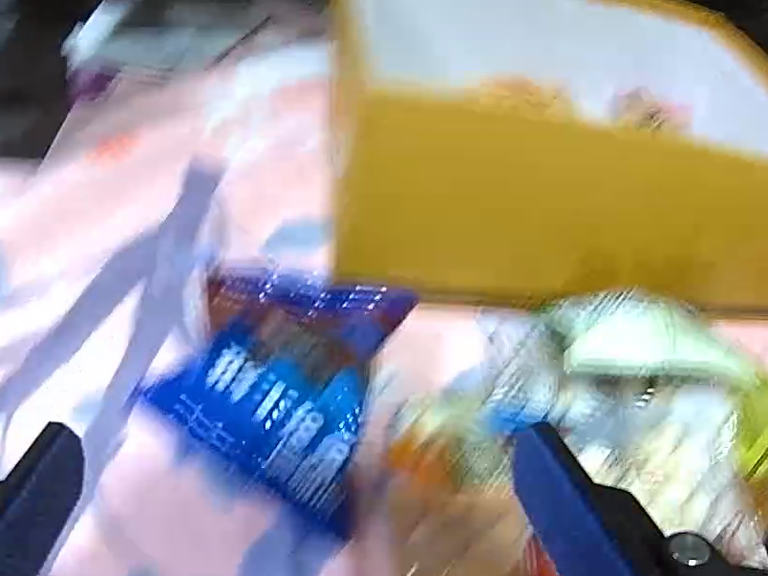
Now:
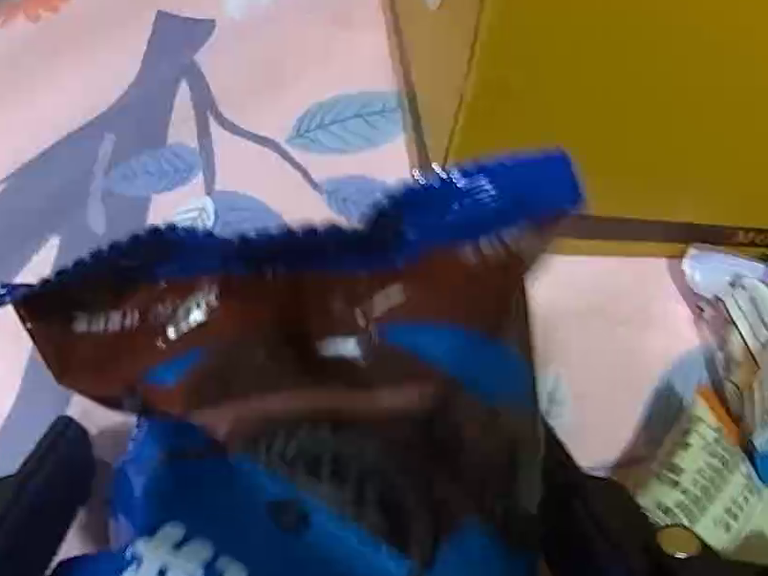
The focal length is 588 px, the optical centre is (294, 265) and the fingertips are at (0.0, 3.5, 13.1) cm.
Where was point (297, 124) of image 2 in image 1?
[272, 232]
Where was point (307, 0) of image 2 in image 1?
[282, 155]
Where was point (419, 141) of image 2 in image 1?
[335, 250]
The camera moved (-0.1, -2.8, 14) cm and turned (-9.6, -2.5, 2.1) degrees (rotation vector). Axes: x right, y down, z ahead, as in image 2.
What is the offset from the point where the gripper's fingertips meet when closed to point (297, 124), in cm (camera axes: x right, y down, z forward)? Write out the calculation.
Match in image 1: (272, 232)
Lens distortion: small
Without the rotation = (272, 232) rotated by (9.6, 2.5, -2.1) degrees = (294, 132)
Disparity in y = 132 − 124 = 8 px, too small to triangulate
Depth ≈ 17.0 cm
Right of the camera = (x − centre x) × depth ÷ focal length = (297 − 294) × 17.0 ÷ 588 = 0.1 cm
Down from the camera = (y − centre y) × depth ÷ focal length = (124 − 265) × 17.0 ÷ 588 = -4.1 cm
Offset = (right, down, depth) − fingertips = (0.1, -4.1, 17.0) − (0.0, 3.5, 13.1) = (0.1, -7.6, 3.9) cm
Is that point where the fingertips would close? no
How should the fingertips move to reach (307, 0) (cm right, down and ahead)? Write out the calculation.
Match in image 1: (282, 155)
Lens distortion: too large to triangulate
Depth ≈ 20.7 cm
Right of the camera ≈ 0.5 cm
Down from the camera ≈ -10.0 cm
Offset = (right, down, depth) − fingertips = (0.5, -10.0, 20.7) − (0.0, 3.5, 13.1) = (0.5, -13.5, 7.6) cm
Is that point where the fingertips would close? no
